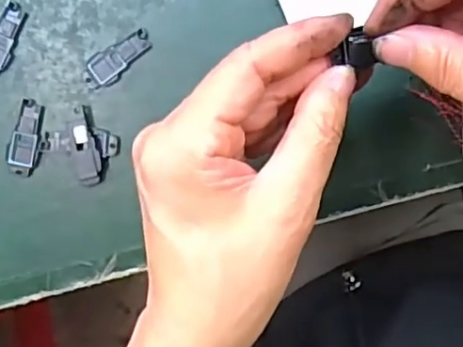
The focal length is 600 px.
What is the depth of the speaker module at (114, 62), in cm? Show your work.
Edge pixels: (84, 79), (151, 42)
True span: about 4.0 cm
Apparent span = sqrt((151 - 84)^2 + (79 - 42)^2) = 77 px
Depth = focal length * true span / apparent span = 600 * 4.0 / 77 = 31.2 cm
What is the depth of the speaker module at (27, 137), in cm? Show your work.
Edge pixels: (39, 104), (17, 174)
True span: about 3.9 cm
Apparent span = sqrt((39 - 17)^2 + (174 - 104)^2) = 73 px
Depth = focal length * true span / apparent span = 600 * 3.9 / 73 = 32.1 cm
